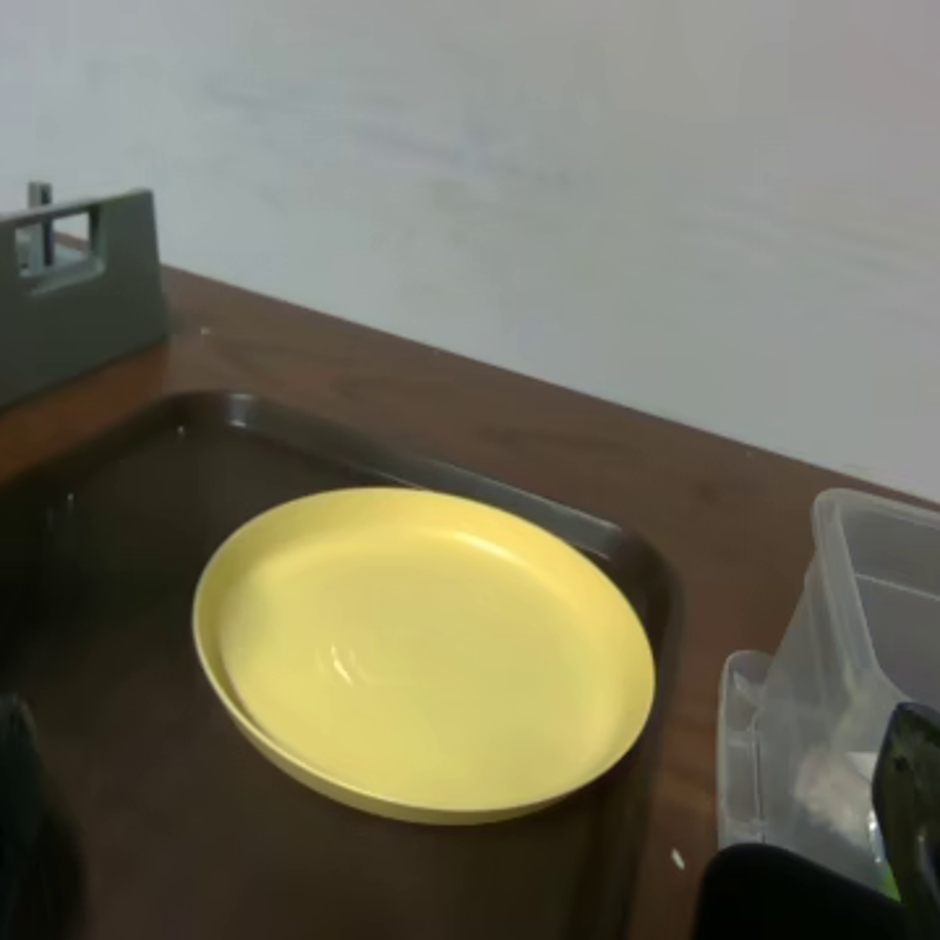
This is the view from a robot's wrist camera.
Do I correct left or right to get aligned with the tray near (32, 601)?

I'm going with left.

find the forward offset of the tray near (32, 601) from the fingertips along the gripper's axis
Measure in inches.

8.3 inches more.

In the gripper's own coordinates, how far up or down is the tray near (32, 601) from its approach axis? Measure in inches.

The TCP, moving up or down in gripper coordinates to center on the tray near (32, 601), needs to go 4.6 inches down.

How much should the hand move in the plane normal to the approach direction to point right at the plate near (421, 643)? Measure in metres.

Move the gripper 0.012 metres left and 0.144 metres down.

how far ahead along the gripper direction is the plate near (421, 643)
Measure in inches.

I'd say 8.7 inches.

